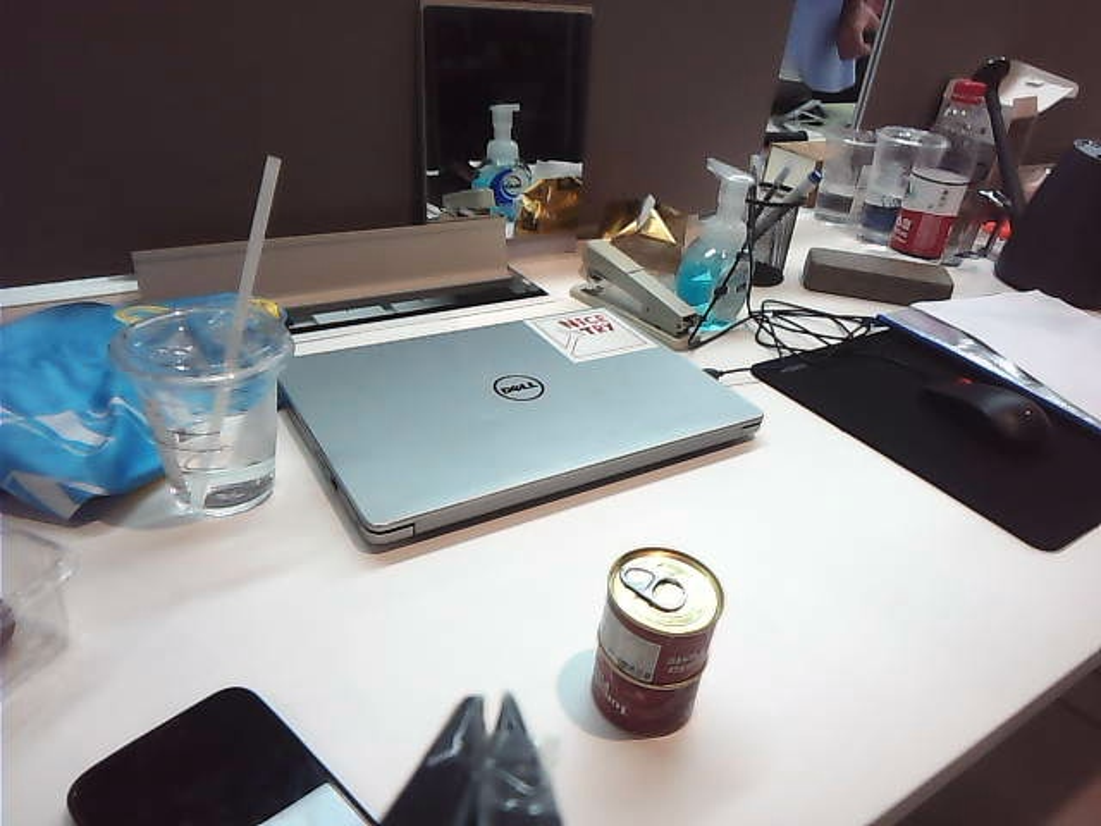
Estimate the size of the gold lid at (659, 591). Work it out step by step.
Real size ~ 5.3 cm
Endpoints: (609, 591), (721, 591)
Apparent size = 721 - 609 = 112 px
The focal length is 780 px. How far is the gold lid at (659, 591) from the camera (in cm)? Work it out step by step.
Distance from the camera = focal length * real size / apparent size = 780 * 5.3 / 112 = 36.9 cm
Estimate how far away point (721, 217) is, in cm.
75.9
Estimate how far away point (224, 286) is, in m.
0.74
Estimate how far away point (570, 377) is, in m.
0.64
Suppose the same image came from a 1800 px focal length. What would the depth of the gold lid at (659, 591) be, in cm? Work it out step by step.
Distance from the camera = focal length * real size / apparent size = 1800 * 5.3 / 112 = 85.2 cm
